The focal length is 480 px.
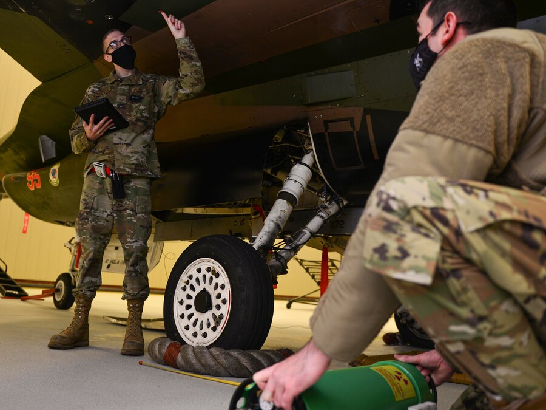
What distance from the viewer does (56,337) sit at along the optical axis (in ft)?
8.75

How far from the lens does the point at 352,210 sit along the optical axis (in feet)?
10.0

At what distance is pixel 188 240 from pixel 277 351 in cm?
219

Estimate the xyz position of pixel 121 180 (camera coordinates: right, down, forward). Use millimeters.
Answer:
(-908, -149, 2846)

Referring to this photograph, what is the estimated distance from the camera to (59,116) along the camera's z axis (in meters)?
4.30

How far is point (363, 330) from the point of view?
0.91 metres

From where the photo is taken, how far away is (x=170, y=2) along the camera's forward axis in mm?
2807

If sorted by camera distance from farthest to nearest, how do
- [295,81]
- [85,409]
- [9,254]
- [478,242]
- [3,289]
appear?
[9,254] → [3,289] → [295,81] → [85,409] → [478,242]

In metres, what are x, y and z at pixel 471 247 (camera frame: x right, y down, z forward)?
(0.33, 0.07, 0.81)

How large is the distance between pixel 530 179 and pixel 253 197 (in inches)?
74.5

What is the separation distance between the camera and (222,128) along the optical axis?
313cm

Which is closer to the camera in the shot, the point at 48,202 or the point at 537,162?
the point at 537,162

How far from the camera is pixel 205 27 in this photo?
9.42 feet

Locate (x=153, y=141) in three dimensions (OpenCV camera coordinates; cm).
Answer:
(-76, -40, 303)

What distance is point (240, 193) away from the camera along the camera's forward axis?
2720 millimetres

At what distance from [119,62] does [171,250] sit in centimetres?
914

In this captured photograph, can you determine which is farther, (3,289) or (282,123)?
(3,289)

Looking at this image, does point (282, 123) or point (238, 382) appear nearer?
point (238, 382)

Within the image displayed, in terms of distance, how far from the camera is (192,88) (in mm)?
2782

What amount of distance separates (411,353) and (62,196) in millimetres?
3097

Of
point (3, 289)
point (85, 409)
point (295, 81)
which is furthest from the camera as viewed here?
point (3, 289)

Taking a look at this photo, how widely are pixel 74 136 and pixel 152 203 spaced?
673 millimetres

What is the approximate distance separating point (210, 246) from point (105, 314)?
3.43 metres
